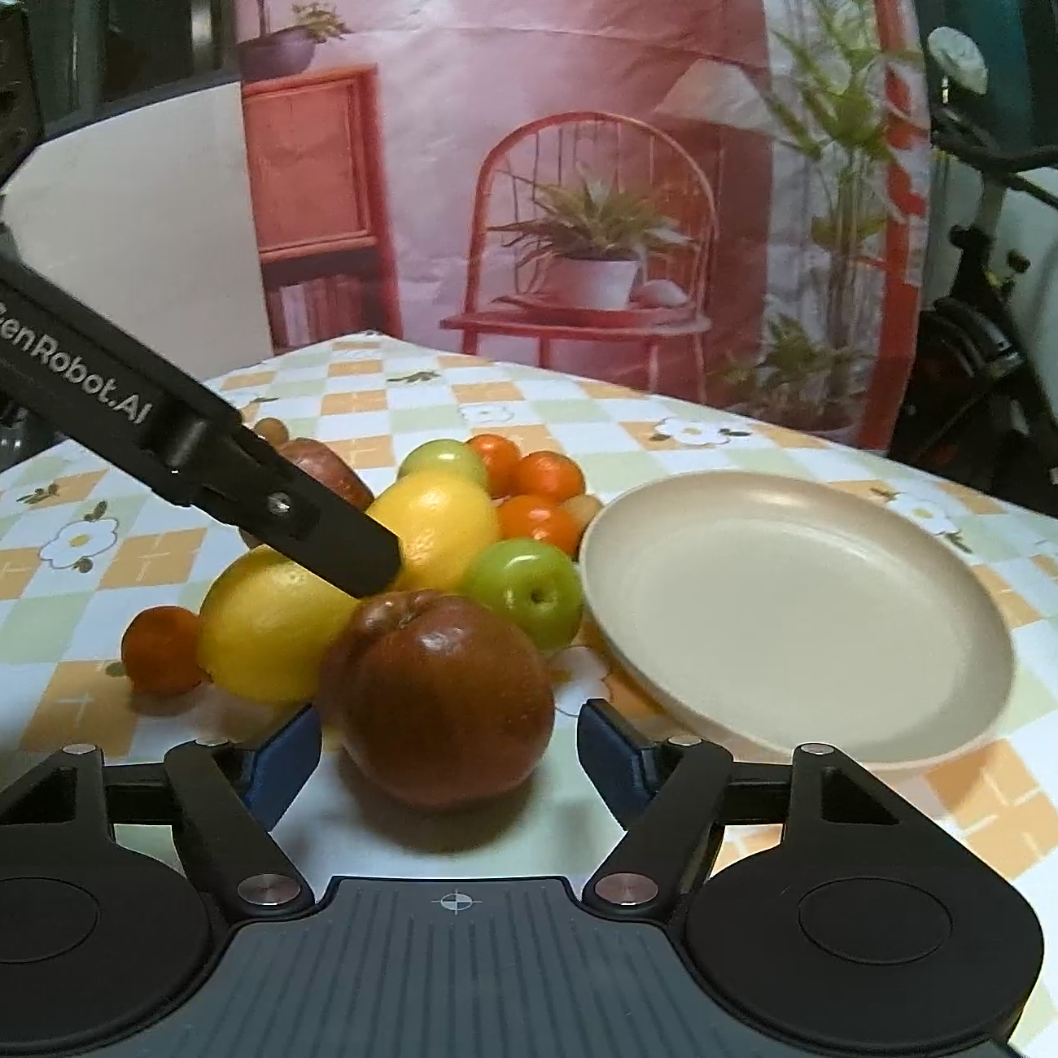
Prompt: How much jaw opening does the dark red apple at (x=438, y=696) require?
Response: ~0.057 m

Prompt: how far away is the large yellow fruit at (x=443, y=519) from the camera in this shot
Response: ~0.231 m

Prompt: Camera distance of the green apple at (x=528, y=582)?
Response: ~0.202 m

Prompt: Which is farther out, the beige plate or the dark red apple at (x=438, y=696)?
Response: the beige plate

